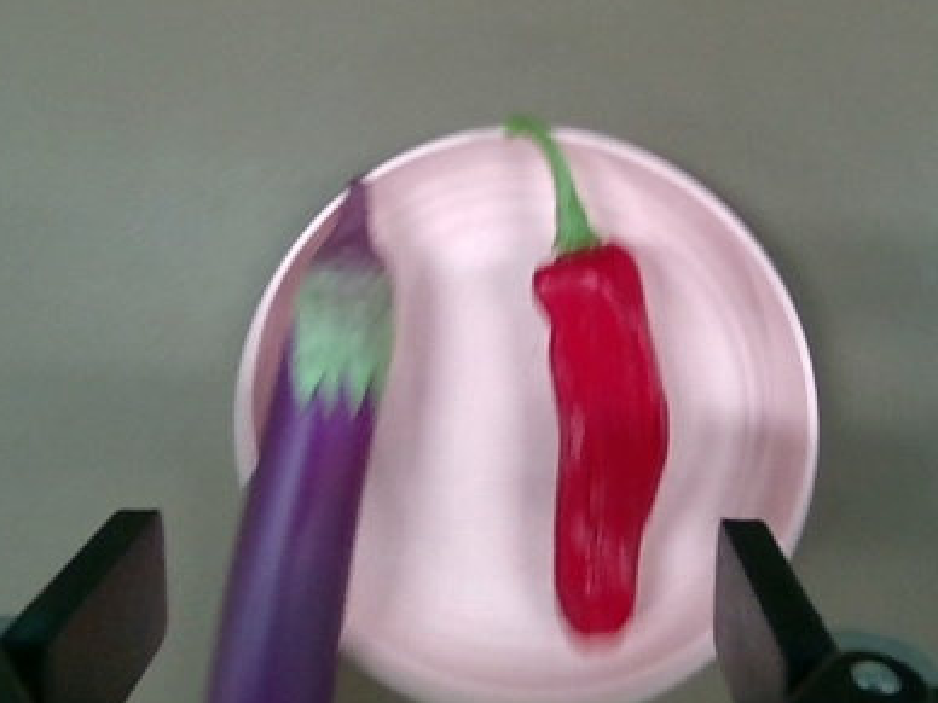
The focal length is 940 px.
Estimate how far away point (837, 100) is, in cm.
34.1
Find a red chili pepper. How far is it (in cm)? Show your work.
Position in the image: (615, 423)
Edge pixels: (579, 198), (625, 623)
Span in the image = sqrt((625 - 579)^2 + (623 - 198)^2) = 427 px
Real span: about 14.4 cm
Depth = focal length * real span / span in the image = 940 * 14.4 / 427 = 31.7 cm
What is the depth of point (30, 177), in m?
0.38
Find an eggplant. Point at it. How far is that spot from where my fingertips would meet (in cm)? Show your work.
Where the fingertips would meet: pixel (442, 572), depth: about 16.4 cm
Eggplant: pixel (276, 660), depth: about 28.9 cm
Ahead = object depth - fingertip depth = 28.9 - 16.4 = 12.5 cm
Right of the fingertips: about -5.9 cm
Down from the fingertips: about 7.5 cm
Distance = sqrt(ahead^2 + right^2 + down^2) = sqrt(12.5^2 + (-5.9)^2 + 7.5^2) = 15.7 cm
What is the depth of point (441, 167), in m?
0.34
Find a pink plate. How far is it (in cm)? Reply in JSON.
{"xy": [453, 619], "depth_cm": 33.6}
